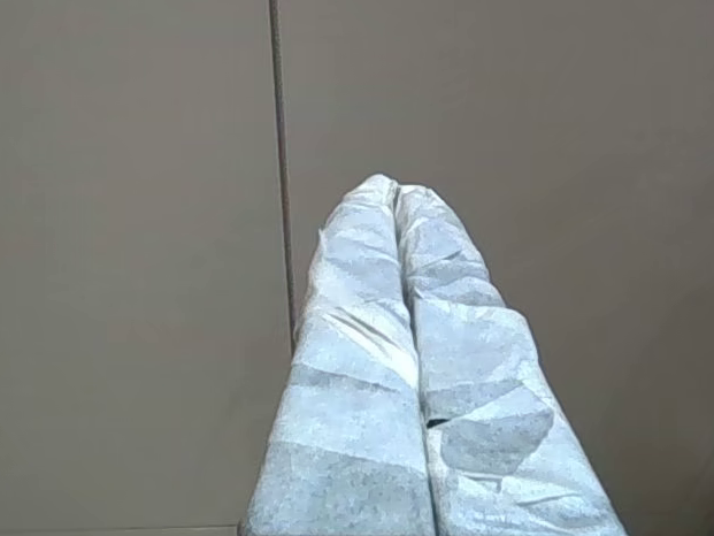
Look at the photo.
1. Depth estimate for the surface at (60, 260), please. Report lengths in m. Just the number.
0.543
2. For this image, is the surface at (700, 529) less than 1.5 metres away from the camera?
Yes.
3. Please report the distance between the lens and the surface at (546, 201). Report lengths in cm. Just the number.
51.7
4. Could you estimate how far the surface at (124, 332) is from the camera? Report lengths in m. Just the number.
0.600
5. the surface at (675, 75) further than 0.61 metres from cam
No.
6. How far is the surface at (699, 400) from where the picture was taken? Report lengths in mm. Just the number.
689
